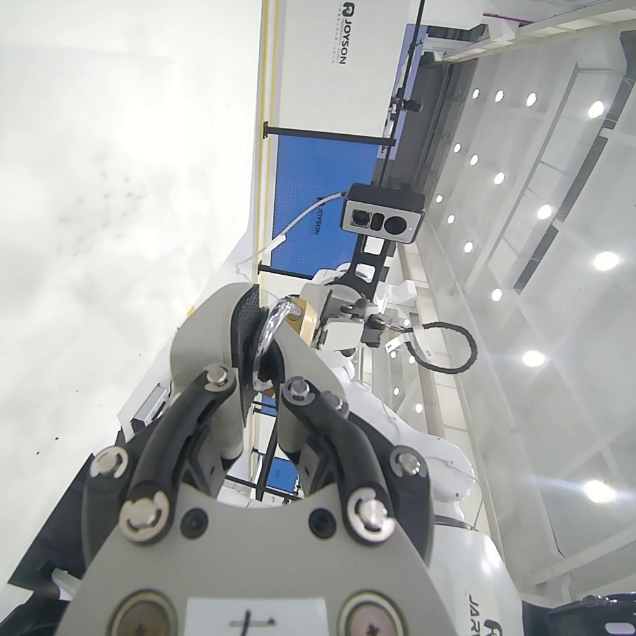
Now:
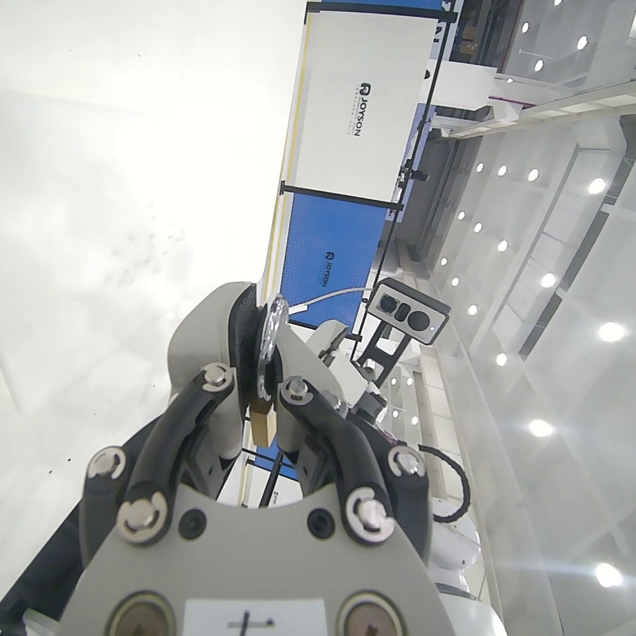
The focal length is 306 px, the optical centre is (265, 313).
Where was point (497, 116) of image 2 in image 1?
[492, 36]
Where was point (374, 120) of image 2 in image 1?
[361, 45]
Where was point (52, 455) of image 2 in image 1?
[37, 436]
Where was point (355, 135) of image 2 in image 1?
[341, 64]
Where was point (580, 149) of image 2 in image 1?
[580, 69]
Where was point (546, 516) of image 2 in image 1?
[538, 439]
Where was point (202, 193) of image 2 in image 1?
[162, 140]
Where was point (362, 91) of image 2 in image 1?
[345, 11]
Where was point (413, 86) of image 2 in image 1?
[400, 4]
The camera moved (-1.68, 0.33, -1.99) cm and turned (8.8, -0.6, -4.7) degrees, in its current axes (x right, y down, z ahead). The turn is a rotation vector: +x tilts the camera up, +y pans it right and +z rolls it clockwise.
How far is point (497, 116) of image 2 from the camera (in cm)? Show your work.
Match in image 1: (492, 36)
Lens distortion: too large to triangulate
Estimated depth ≈ 676.0 cm
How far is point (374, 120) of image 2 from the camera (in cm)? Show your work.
Match in image 1: (361, 45)
Lens distortion: too large to triangulate
Estimated depth ≈ 252.4 cm
